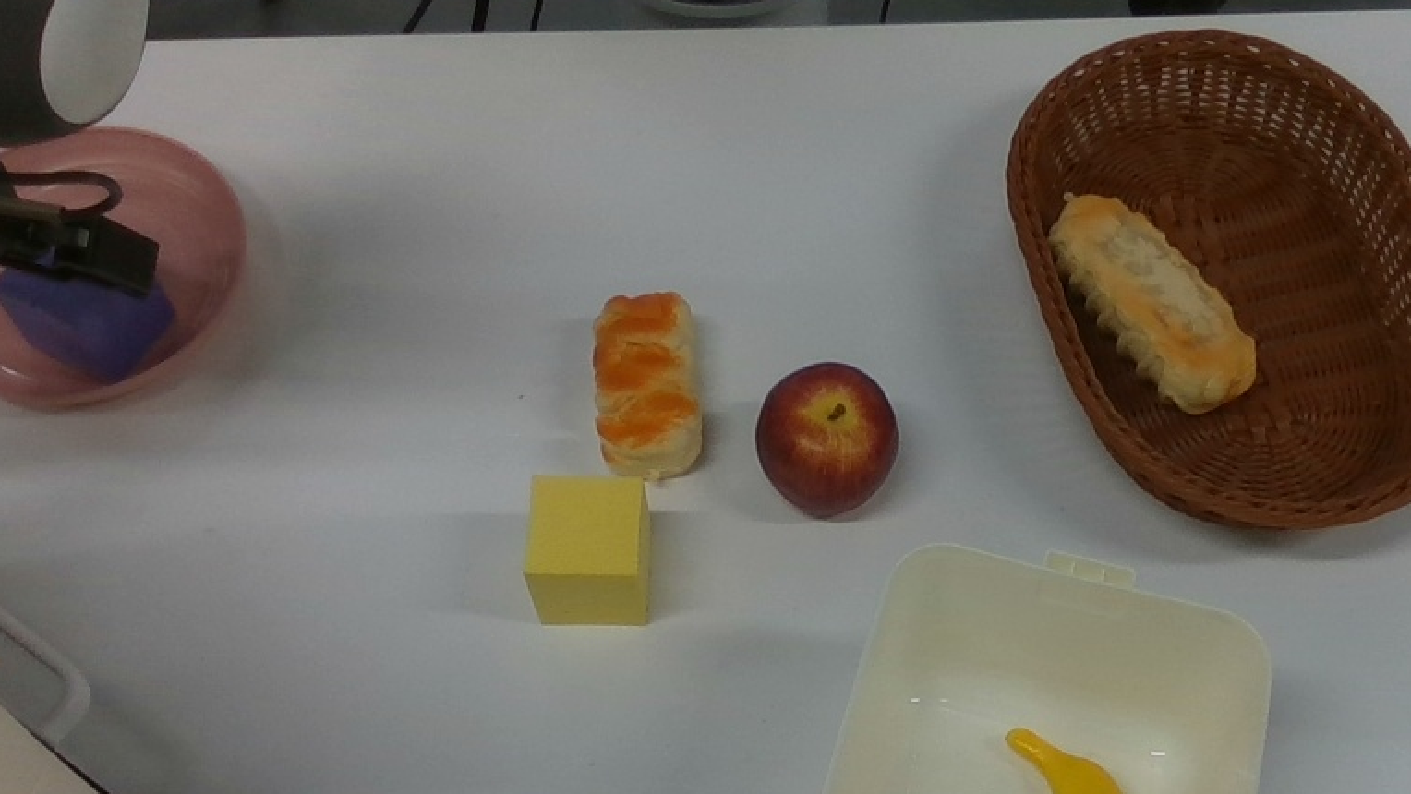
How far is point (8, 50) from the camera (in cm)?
60.4
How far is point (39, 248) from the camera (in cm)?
81.4
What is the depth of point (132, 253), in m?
0.86
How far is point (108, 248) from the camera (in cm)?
82.3
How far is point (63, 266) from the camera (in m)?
0.84
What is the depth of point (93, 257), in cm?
81.2
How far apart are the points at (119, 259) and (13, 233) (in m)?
0.05
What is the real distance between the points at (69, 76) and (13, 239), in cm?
20.8
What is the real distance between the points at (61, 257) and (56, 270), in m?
0.01
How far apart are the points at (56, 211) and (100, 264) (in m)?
0.05
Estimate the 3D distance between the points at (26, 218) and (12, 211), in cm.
1.2
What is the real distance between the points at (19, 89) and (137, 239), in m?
0.23
